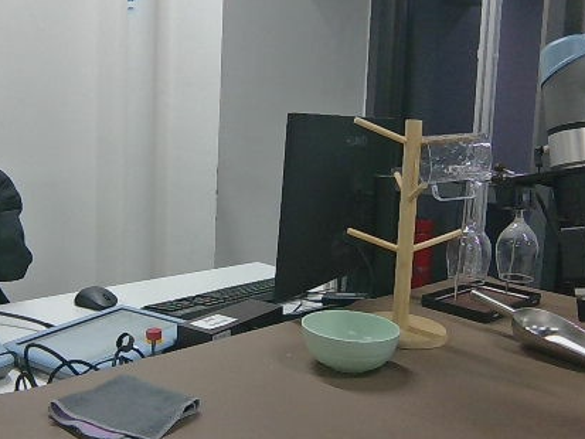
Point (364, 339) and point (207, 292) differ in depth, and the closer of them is point (364, 339).
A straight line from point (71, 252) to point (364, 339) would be 2.17 meters long.
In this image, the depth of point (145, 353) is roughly 1.11 meters.
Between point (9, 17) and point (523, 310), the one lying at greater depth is point (9, 17).
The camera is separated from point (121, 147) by 2.77 meters.
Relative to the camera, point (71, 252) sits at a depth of 2.83 meters.
